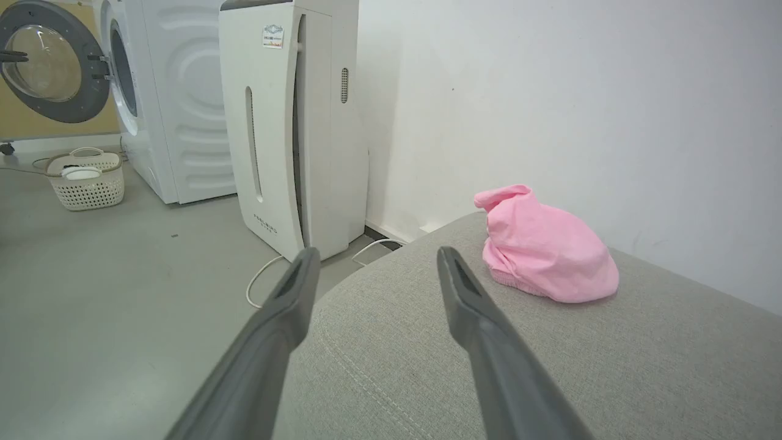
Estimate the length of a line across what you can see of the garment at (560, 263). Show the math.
Actual size ≈ 17.1 cm
Endpoints: (486, 218), (611, 295)
Apparent size = √((611 - 486)² + (295 - 218)²) = 147 px
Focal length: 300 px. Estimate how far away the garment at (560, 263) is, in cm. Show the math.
Depth = focal length × actual size / apparent size = 300 × 17.1 / 147 = 34.9 cm
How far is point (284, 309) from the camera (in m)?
0.077
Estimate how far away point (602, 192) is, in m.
0.650
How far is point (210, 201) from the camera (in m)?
1.416
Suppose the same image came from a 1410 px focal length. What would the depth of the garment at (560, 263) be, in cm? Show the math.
Depth = focal length × actual size / apparent size = 1410 × 17.1 / 147 = 164.0 cm
